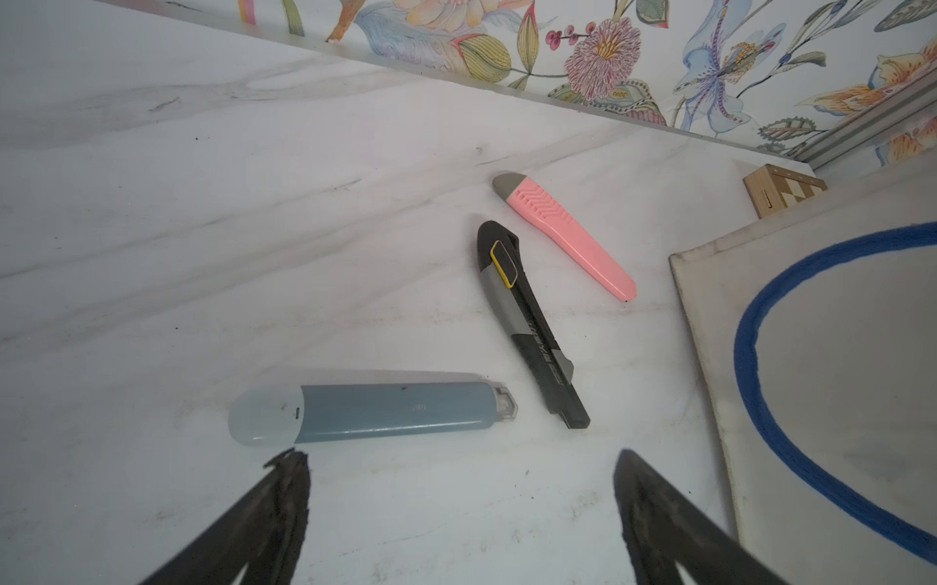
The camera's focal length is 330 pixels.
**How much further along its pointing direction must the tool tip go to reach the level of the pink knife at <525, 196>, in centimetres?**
22

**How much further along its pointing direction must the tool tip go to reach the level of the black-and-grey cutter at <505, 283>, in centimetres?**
15

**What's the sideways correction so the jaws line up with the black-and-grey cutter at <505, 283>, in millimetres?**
right: 30

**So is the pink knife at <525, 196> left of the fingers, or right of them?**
right

